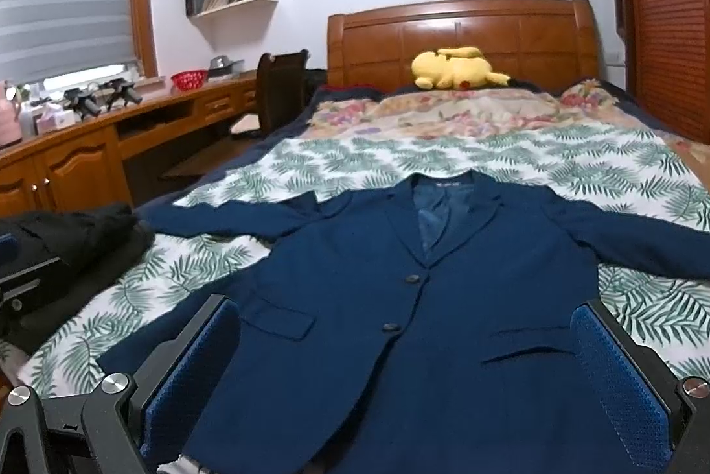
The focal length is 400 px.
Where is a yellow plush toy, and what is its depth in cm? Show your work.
Pixel: (447, 66)
Edges: (413, 71), (491, 66)
Size in the image = √((491 − 413)² + (71 − 66)²) = 78 px
Actual size ≈ 37.8 cm
Distance = focal length × actual size / size in the image = 400 × 37.8 / 78 = 193.8 cm
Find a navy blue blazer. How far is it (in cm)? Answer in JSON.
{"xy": [450, 414], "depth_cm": 28.4}
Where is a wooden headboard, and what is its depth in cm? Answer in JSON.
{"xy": [537, 40], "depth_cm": 189.2}
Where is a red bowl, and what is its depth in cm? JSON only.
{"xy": [184, 81], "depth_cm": 190.0}
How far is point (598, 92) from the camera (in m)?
1.618
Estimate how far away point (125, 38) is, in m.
1.647
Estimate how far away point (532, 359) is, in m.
0.328
